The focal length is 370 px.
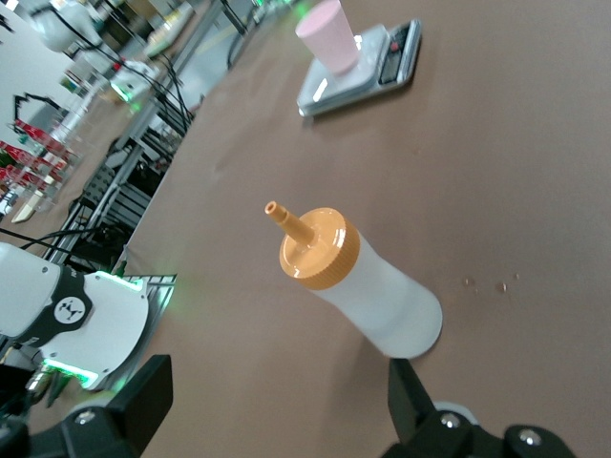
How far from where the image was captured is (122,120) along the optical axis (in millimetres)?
1581

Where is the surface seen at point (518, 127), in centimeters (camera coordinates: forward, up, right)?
(38.8, 10.9, 22.3)

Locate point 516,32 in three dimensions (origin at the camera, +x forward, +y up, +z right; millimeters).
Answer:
(464, 251, 265)

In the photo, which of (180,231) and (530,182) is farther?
(180,231)

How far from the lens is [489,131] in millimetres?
407

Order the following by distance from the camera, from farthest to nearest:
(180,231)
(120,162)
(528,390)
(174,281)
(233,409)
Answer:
(120,162) > (180,231) > (174,281) > (233,409) > (528,390)

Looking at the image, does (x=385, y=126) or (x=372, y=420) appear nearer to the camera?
(x=372, y=420)

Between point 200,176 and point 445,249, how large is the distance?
579mm

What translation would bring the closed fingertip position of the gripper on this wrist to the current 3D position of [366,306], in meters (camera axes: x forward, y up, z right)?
(0.101, 0.005, 0.052)

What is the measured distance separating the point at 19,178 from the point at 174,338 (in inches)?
57.50

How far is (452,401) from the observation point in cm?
28.8

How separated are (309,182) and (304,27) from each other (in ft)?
0.777

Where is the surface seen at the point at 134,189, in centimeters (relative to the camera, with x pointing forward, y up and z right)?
(156.1, 17.5, -73.8)

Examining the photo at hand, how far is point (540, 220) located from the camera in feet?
1.056

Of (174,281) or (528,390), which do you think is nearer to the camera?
(528,390)

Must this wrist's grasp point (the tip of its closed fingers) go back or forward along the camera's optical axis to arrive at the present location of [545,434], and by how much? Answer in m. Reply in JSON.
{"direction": "back", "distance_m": 0.069}

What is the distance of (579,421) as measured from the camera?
23.9 centimetres

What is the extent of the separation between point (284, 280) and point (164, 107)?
4.670 feet

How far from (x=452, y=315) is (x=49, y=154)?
5.897ft

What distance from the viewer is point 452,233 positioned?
0.366m

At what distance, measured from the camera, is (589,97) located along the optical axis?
0.358 m

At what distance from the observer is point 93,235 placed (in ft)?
4.533

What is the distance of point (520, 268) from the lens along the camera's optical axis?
31.1cm

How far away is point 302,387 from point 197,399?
0.156 metres

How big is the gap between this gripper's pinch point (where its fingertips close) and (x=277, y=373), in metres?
0.254

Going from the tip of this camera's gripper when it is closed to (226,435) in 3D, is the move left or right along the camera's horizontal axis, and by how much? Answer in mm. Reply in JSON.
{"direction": "left", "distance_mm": 76}

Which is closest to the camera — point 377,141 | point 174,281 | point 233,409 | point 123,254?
point 233,409
